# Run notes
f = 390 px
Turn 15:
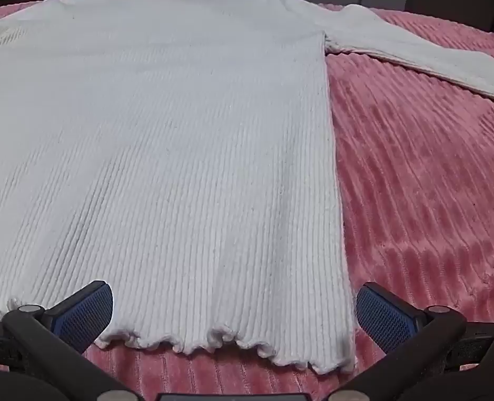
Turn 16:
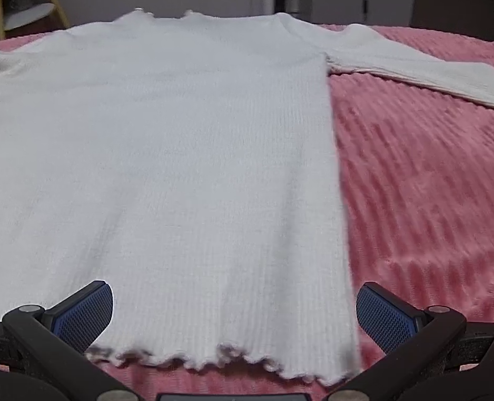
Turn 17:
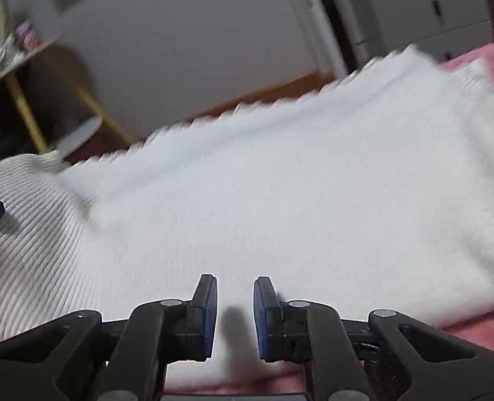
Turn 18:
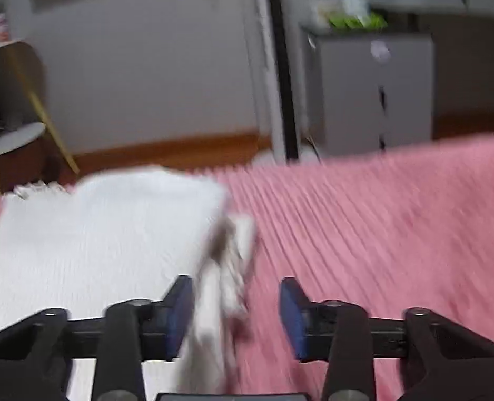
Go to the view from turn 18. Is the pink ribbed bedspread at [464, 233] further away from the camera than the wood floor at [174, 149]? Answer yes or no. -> No.
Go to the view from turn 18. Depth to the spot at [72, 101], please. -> 166.9 centimetres.
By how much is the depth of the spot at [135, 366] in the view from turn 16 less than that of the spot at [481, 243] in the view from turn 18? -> 9.3 centimetres.
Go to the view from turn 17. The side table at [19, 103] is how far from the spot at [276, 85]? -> 109.0 centimetres.
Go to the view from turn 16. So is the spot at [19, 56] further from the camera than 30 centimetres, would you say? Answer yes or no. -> Yes.
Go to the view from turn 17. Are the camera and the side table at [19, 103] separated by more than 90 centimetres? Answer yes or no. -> Yes.
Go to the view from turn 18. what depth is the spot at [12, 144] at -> 142.7 centimetres.
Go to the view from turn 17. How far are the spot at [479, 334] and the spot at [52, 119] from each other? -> 194.5 centimetres.
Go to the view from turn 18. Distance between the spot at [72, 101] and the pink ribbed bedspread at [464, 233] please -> 177.0 centimetres.
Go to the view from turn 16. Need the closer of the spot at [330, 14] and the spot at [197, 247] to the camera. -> The spot at [197, 247].
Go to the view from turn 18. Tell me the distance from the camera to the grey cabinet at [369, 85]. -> 121.5 centimetres.
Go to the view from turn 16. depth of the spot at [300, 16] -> 153.3 centimetres.
